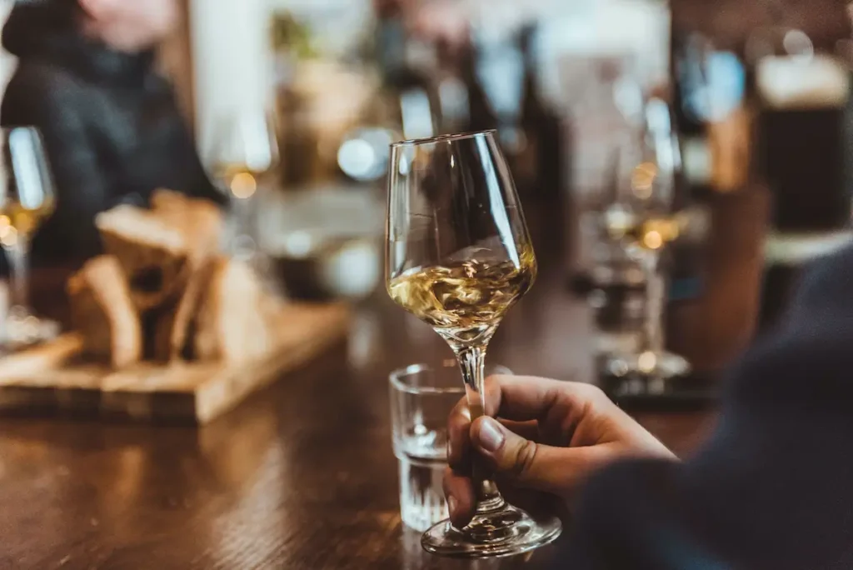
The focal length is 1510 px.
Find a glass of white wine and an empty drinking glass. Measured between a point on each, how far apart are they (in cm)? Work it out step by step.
Glass of white wine: at (464, 295), depth ~ 76.0 cm
Empty drinking glass: at (424, 437), depth ~ 83.5 cm
Gap in the image plane ~ 8.2 cm
Depth gap = 83.5 - 76.0 = 7.5 cm
Distance = sqrt(gap in the image plane**2 + depth gap**2) = sqrt(8.2**2 + 7.5**2) = 11.1 cm
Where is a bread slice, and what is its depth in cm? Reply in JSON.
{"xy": [106, 312], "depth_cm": 111.7}
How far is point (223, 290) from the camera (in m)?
1.102
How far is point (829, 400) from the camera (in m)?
0.566
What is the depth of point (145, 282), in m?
1.136
